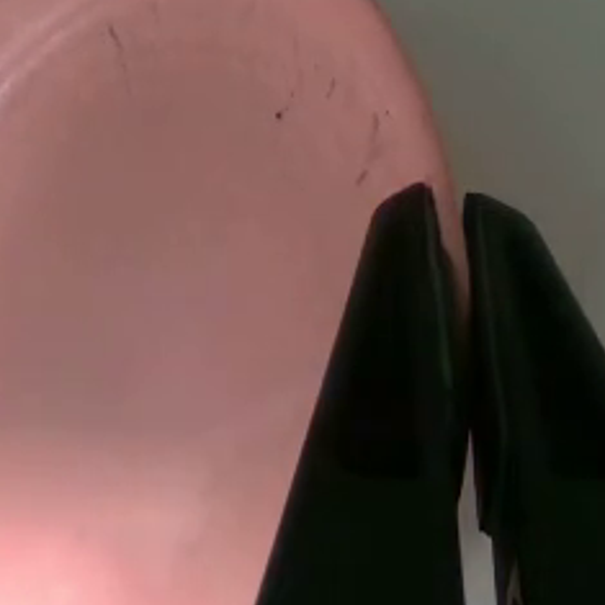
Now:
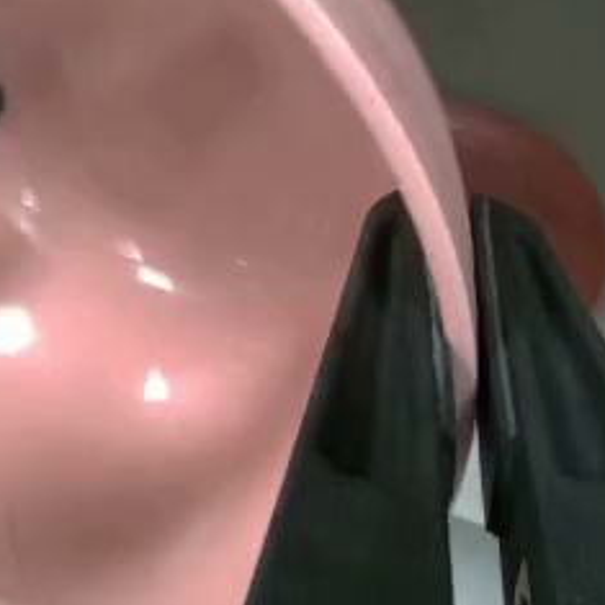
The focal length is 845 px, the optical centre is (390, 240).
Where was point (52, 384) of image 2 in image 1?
out of view
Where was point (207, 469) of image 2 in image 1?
out of view
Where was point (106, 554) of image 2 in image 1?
out of view
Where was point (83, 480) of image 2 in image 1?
out of view
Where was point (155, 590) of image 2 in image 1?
out of view
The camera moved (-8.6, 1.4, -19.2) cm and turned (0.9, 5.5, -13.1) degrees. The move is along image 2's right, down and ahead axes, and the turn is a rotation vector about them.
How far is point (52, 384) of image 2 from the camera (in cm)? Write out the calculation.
Match in image 1: out of view, so can't triangulate
Estimated depth ~ 17.2 cm
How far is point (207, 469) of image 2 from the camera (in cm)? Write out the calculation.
Match in image 1: out of view, so can't triangulate
Estimated depth ~ 16.1 cm
